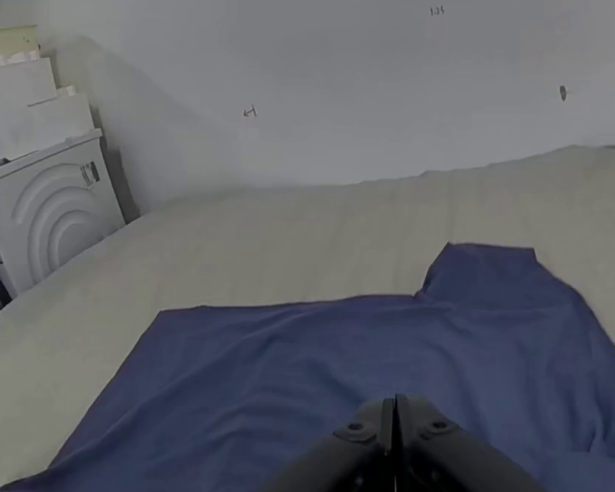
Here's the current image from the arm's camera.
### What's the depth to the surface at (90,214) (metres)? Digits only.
1.41

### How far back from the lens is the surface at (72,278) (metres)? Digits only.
1.02

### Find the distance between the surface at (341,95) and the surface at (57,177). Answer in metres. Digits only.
0.98

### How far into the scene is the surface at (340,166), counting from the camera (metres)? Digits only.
1.33

